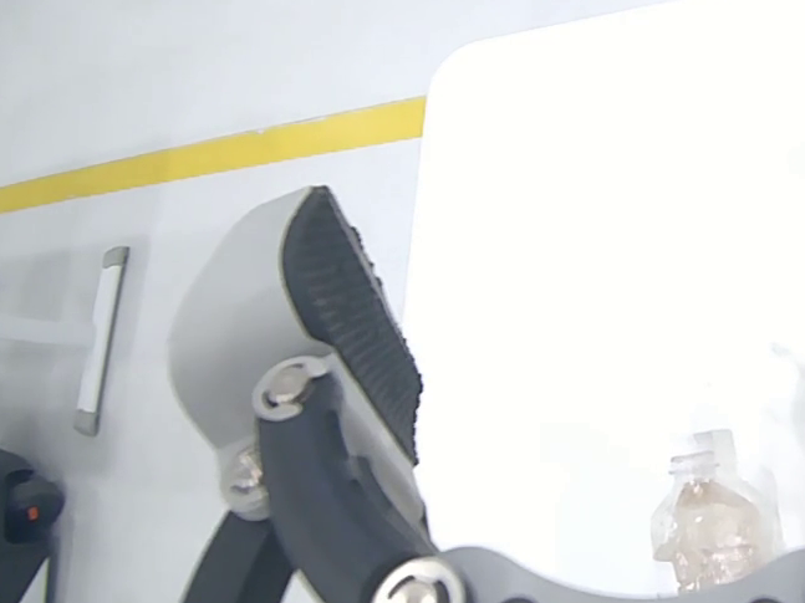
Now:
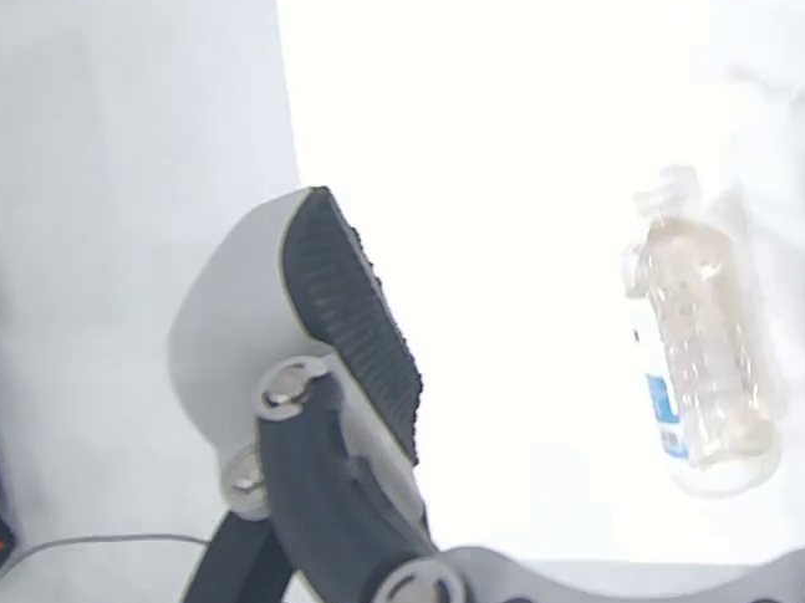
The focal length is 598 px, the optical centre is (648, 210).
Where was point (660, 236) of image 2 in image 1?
[690, 500]
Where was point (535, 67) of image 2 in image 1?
[599, 328]
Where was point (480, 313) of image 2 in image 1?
[520, 550]
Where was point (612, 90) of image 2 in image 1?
[661, 355]
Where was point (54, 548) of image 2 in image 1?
out of view
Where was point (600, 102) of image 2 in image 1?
[650, 364]
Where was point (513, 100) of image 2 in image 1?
[577, 353]
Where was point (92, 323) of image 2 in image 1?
[181, 485]
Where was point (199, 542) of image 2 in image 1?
out of view
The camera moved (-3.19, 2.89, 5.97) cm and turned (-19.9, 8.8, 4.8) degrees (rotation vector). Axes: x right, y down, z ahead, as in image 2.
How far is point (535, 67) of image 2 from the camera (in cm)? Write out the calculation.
In image 1: (599, 328)
Lens distortion: small
Without the rotation = (599, 328) rotated by (19.9, -8.8, -4.8) degrees = (506, 126)
Disparity in y = 126 - 67 = 59 px
Pixels from centre = 126 - 210 = -84 px
Depth = (focal length * move down - pixels from centre * move ahead) / disparity = (598 * 2.89 - (-84) * 5.97) / 59 = (1728.22 - (-501.48)) / 59 = 2229.7 / 59 = 37.8 cm
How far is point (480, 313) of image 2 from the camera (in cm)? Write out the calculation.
In image 1: (520, 550)
Lens distortion: too large to triangulate
Estimated depth ≈ 39.3 cm
